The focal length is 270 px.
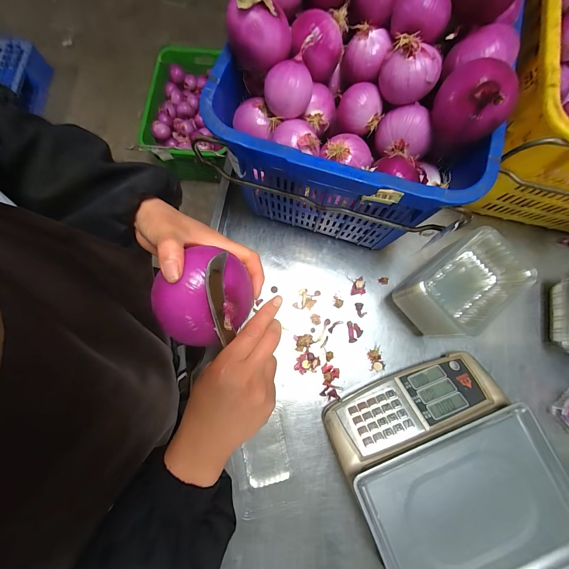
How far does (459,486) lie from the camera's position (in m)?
0.455

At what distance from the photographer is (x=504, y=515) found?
17.14 inches

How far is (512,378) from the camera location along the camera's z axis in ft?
1.916

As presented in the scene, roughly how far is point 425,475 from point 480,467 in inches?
3.72

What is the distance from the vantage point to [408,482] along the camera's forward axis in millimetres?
460

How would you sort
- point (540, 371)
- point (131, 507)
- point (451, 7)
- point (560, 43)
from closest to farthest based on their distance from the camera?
point (131, 507) < point (451, 7) < point (560, 43) < point (540, 371)

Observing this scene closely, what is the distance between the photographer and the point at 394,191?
36.4 cm

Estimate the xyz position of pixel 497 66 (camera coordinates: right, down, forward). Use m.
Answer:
(0.267, -0.274, 0.337)

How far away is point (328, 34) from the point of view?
390 millimetres

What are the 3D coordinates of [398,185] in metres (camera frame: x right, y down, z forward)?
(0.153, -0.133, 0.360)

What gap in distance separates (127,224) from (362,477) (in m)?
0.512

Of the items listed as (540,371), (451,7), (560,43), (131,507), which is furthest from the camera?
(540,371)

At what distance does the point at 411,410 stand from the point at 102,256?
1.834ft

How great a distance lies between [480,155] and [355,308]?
35.5 cm

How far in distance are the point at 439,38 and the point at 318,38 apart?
0.181 meters

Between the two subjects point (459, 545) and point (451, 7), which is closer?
point (451, 7)

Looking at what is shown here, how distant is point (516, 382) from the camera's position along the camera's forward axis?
0.583 metres

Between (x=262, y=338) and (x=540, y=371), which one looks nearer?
(x=262, y=338)

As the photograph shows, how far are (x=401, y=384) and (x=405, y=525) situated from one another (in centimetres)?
22.5

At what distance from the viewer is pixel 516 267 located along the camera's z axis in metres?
0.472

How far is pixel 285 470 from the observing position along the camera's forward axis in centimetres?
55.0

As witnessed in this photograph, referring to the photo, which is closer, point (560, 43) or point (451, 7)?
point (451, 7)

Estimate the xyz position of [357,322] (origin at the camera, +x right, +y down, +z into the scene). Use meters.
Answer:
(0.165, 0.086, 0.610)
